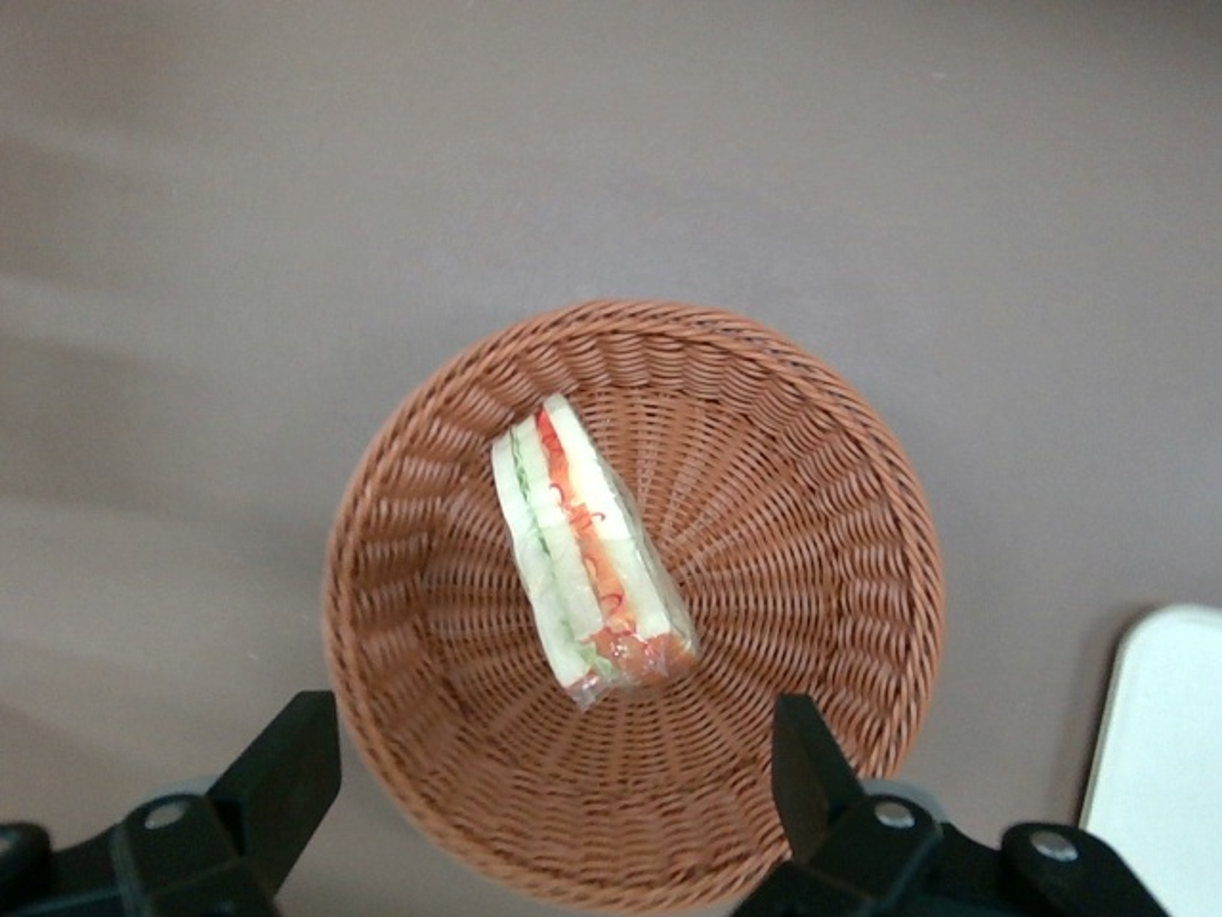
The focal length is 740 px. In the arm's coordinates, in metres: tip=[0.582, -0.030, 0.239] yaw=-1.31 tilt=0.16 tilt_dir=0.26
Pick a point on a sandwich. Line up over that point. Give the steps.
Sandwich: at (590, 562)
Spot straight below the gripper: (583, 604)
Gap right in the image: about 0.003 m
Gap up in the image: about 0.015 m
Image right, in the arm's axes = (cos(yaw), sin(yaw)) = (cos(-1.31), sin(-1.31)) = (0.258, -0.966)
Image up, in the arm's axes = (-sin(yaw), cos(yaw)) = (0.966, 0.258)
Move = gap right * image right + gap up * image up = 0.003 * (0.258, -0.966) + 0.015 * (0.966, 0.258) = (0.015, 0.001) m
Target = tip + move = (0.582, -0.030) + (0.015, 0.001) = (0.597, -0.029) m
Distance to move = sqrt(0.015^2 + 0.001^2) = 0.015 m
Lined up before moving (within 0.02 m)? 0.015 < 0.02, so yes
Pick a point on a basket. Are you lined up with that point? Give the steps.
Basket: at (841, 575)
Spot straight below the gripper: (583, 604)
Gap right in the image: about 0.132 m
Gap up in the image: about -0.007 m (measured in the arm's xy plane; from this camera angle, the point appears above the landing spot)
Image right, in the arm's axes = (cos(yaw), sin(yaw)) = (cos(-1.31), sin(-1.31)) = (0.258, -0.966)
Image up, in the arm's axes = (-sin(yaw), cos(yaw)) = (0.966, 0.258)
Move = gap right * image right + gap up * image up = 0.132 * (0.258, -0.966) + (-0.007) * (0.966, 0.258) = (0.027, -0.129) m
Target = tip + move = (0.582, -0.030) + (0.027, -0.129) = (0.609, -0.159) m
Distance to move = sqrt(0.027^2 + (-0.129)^2) = 0.132 m
Lined up (within 0.02 m)? 0.132 >= 0.02, so no
